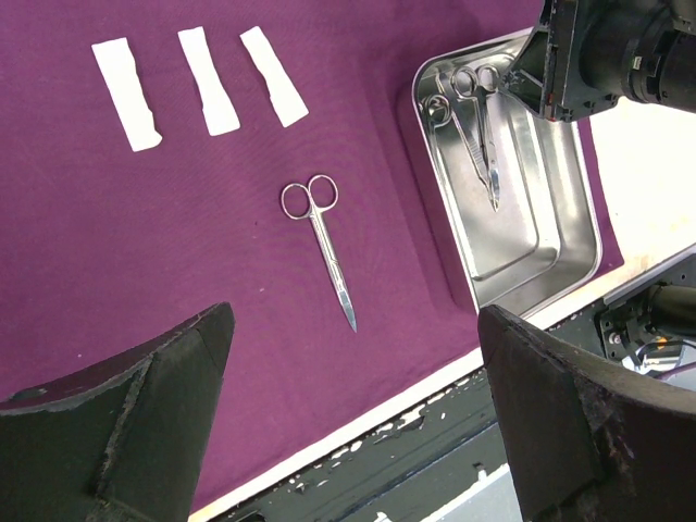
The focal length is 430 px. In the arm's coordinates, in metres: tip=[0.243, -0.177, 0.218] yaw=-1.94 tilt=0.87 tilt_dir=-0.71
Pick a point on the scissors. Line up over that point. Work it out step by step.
Scissors: at (315, 211)
Going straight down, the gripper lands at: (266, 270)
Error right in the image ~ 0.040 m
Error up in the image ~ 0.048 m
Image right, in the arm's axes = (cos(yaw), sin(yaw)) = (cos(-1.94), sin(-1.94)) = (-0.361, -0.933)
Image up, in the arm's axes = (-sin(yaw), cos(yaw)) = (0.933, -0.361)
Move = error right * image right + error up * image up = 0.040 * (-0.361, -0.933) + 0.048 * (0.933, -0.361) = (0.030, -0.055) m
New position = tip + move = (0.243, -0.177) + (0.030, -0.055) = (0.273, -0.232) m
Length of the move = sqrt(0.030**2 + (-0.055)**2) = 0.063 m
Lined up already (within 0.02 m)? 0.063 >= 0.02, so no
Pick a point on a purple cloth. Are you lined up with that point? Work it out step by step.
Purple cloth: at (124, 241)
Going straight down, the gripper lands at: (266, 270)
Error right in the image ~ -0.101 m
Error up in the image ~ 0.024 m
Image right, in the arm's axes = (cos(yaw), sin(yaw)) = (cos(-1.94), sin(-1.94)) = (-0.361, -0.933)
Image up, in the arm's axes = (-sin(yaw), cos(yaw)) = (0.933, -0.361)
Move = error right * image right + error up * image up = -0.101 * (-0.361, -0.933) + 0.024 * (0.933, -0.361) = (0.059, 0.086) m
New position = tip + move = (0.243, -0.177) + (0.059, 0.086) = (0.302, -0.091) m
Length of the move = sqrt(0.059**2 + 0.086**2) = 0.104 m
Lined up (within 0.02 m)? 0.104 >= 0.02, so no
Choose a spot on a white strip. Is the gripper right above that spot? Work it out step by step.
White strip: at (114, 59)
Going straight down, the gripper lands at: (266, 270)
Error right in the image ~ -0.101 m
Error up in the image ~ 0.148 m
Image right, in the arm's axes = (cos(yaw), sin(yaw)) = (cos(-1.94), sin(-1.94)) = (-0.361, -0.933)
Image up, in the arm's axes = (-sin(yaw), cos(yaw)) = (0.933, -0.361)
Move = error right * image right + error up * image up = -0.101 * (-0.361, -0.933) + 0.148 * (0.933, -0.361) = (0.175, 0.041) m
New position = tip + move = (0.243, -0.177) + (0.175, 0.041) = (0.418, -0.136) m
Length of the move = sqrt(0.175**2 + 0.041**2) = 0.180 m
Lined up (within 0.02 m)? 0.180 >= 0.02, so no
